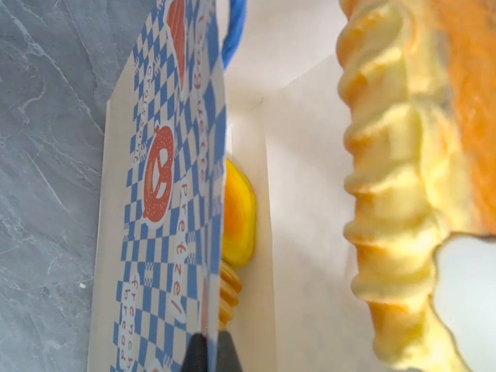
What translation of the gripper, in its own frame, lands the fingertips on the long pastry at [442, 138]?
0.064 metres right / 0.053 metres up / 0.022 metres forward
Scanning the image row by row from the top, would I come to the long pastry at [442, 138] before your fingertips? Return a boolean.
True
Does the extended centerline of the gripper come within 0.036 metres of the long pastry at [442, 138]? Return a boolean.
False
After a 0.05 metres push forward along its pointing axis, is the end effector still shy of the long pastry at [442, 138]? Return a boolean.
False
